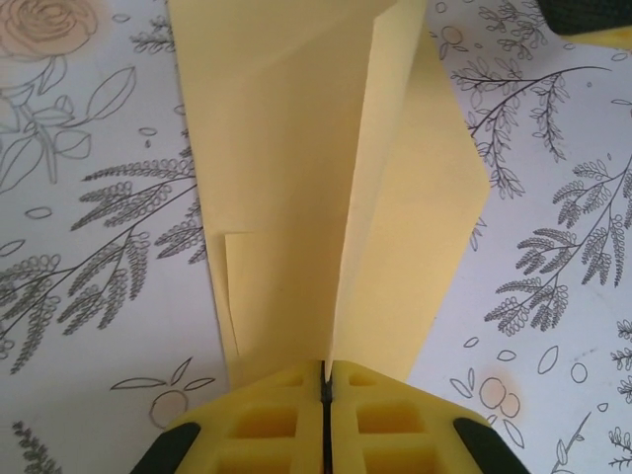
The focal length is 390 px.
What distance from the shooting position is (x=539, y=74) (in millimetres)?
156

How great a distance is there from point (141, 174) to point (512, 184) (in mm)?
120

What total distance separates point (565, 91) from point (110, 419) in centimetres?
19.3

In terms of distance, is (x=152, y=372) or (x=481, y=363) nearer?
(x=152, y=372)

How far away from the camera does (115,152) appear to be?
10.5cm

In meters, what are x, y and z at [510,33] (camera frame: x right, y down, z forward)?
(0.080, -0.086, 0.159)

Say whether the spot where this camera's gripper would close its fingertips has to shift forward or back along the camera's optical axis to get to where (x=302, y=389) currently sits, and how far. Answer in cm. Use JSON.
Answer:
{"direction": "back", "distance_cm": 1.9}

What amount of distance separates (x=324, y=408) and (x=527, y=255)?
9.4cm

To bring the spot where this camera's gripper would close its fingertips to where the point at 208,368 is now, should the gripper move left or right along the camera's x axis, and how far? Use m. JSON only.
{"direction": "left", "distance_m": 0.029}

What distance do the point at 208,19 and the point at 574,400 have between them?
0.545 feet

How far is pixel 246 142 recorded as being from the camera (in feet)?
0.376

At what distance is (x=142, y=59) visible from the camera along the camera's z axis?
0.115m

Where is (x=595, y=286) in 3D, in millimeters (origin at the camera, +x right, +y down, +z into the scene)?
(95, 17, 130)

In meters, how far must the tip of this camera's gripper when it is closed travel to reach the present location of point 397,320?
0.028

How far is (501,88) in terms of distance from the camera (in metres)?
0.148

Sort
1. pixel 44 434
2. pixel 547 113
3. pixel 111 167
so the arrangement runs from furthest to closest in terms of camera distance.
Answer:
pixel 547 113 > pixel 111 167 > pixel 44 434

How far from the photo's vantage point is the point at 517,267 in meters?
0.125

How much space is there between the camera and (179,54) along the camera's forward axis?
0.388ft

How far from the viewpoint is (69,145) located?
102 mm

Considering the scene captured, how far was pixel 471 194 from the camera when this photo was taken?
0.423 feet

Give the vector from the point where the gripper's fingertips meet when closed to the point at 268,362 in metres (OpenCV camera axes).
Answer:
(-0.015, -0.002, 0.004)

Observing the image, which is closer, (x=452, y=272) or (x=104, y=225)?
(x=104, y=225)

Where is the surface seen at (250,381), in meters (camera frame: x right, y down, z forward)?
(-0.017, 0.036, 0.095)

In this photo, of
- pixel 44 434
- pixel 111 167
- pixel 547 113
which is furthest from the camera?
pixel 547 113

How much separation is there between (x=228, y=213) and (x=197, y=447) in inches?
2.49

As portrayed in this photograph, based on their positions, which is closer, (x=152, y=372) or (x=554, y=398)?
(x=152, y=372)

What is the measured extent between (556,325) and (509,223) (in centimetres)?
3.6
